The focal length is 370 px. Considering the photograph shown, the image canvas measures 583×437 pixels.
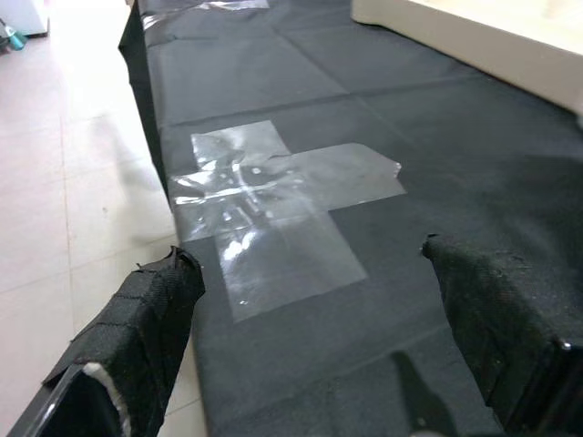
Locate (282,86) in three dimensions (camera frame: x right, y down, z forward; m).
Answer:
(-0.008, -0.127, 0.361)

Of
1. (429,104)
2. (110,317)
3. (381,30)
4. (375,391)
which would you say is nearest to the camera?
(110,317)

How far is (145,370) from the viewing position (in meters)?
0.07

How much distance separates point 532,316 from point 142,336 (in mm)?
70

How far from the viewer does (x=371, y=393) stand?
0.14 metres

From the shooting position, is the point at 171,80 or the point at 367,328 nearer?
the point at 367,328

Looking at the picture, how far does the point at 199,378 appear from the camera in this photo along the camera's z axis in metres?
0.15

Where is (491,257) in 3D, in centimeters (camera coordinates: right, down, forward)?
(4.4, 0.9, 8.0)

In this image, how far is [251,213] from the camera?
0.22 metres

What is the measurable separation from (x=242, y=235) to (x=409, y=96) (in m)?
0.22

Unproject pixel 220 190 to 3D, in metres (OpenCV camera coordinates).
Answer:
(-0.045, -0.017, 0.240)

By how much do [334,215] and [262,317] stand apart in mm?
78

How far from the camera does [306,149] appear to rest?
0.27 m

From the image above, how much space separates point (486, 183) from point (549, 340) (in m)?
0.20

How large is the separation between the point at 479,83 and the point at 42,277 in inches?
40.17

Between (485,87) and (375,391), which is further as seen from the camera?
(485,87)

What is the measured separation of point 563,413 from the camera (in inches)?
2.41

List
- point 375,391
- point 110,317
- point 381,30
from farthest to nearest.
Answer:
point 381,30, point 375,391, point 110,317

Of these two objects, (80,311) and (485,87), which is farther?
(80,311)

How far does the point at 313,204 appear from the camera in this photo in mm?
226

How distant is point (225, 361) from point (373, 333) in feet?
0.21

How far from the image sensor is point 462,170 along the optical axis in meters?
0.24

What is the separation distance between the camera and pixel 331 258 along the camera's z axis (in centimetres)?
19.3
